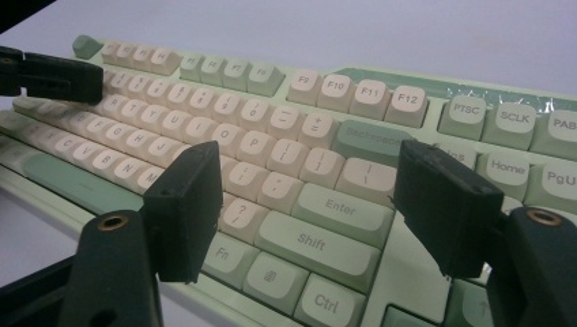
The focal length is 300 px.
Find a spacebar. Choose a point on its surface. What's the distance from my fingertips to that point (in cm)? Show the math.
Where the fingertips would meet: at (311, 186), depth ≈ 11.2 cm
Spacebar: at (87, 190), depth ≈ 15.8 cm
Forward = object depth − fingertip depth = 15.8 − 11.2 = 4.6 cm
Right of the fingertips ≈ -11.7 cm
Down from the fingertips ≈ 0.6 cm
Total distance = √(forward² + right² + down²) = √(4.6² + (-11.7)² + 0.6²) = 12.6 cm
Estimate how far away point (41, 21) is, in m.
0.392
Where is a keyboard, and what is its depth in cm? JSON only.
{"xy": [319, 262], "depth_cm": 11.4}
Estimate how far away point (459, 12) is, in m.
0.241
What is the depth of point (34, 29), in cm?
37.8
